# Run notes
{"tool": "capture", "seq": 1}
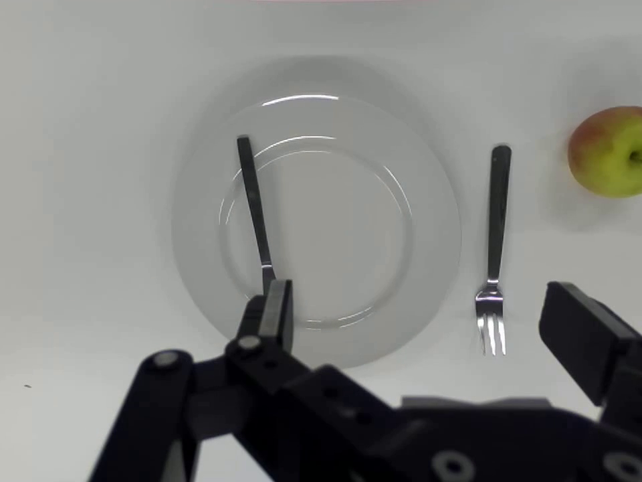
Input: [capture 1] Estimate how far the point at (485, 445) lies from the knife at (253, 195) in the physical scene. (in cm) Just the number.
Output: 33.4
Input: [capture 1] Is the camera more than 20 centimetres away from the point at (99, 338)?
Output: Yes.
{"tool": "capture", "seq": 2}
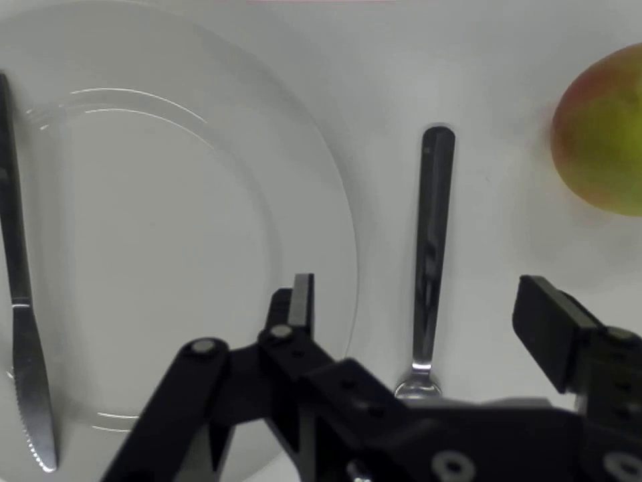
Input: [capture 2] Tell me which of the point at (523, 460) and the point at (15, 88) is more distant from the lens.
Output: point at (15, 88)
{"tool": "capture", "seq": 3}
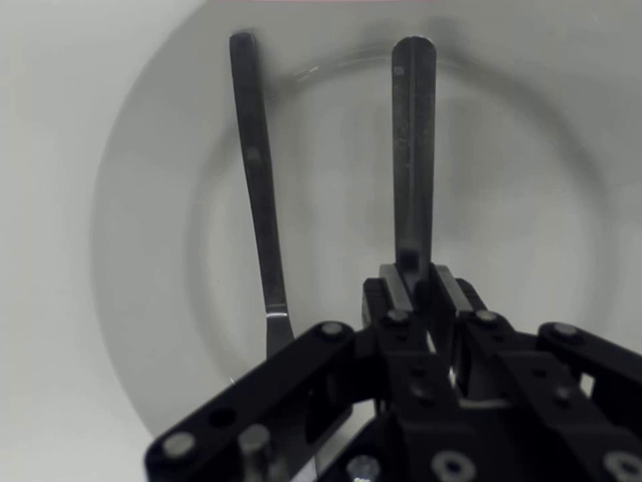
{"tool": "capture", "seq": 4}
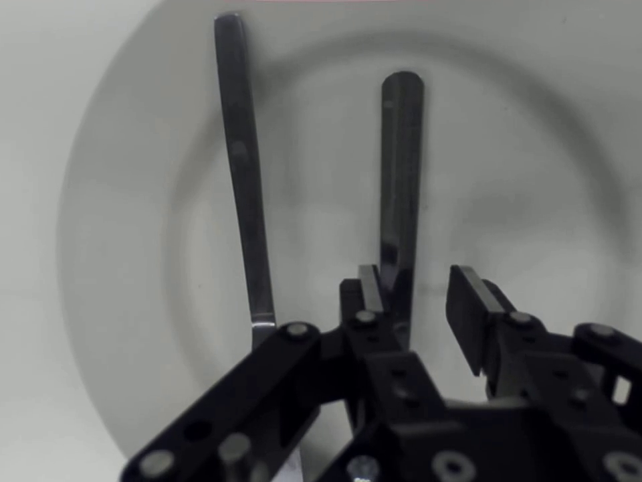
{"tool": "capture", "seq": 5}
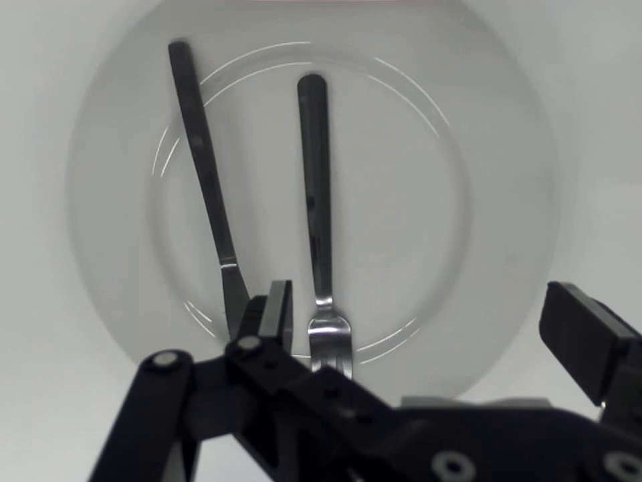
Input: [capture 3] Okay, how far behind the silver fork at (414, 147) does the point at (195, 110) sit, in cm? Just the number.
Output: 3.3
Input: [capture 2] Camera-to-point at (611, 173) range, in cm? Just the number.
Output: 16.7
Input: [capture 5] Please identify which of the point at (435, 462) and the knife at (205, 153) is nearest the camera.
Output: point at (435, 462)
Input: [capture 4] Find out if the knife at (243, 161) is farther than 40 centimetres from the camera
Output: No.
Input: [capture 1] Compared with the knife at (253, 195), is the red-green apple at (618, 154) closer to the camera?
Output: Yes.
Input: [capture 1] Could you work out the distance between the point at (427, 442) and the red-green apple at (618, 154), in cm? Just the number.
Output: 32.4
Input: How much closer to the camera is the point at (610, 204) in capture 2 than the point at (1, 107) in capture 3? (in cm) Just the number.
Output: 5.9
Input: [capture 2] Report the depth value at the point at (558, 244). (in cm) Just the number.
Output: 22.4
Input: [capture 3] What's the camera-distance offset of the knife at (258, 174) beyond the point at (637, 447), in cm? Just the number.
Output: 11.3
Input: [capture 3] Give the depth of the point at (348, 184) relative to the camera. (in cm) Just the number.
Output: 19.7
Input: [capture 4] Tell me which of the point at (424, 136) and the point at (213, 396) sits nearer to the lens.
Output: point at (213, 396)
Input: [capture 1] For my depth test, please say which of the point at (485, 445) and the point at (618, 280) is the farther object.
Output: point at (618, 280)
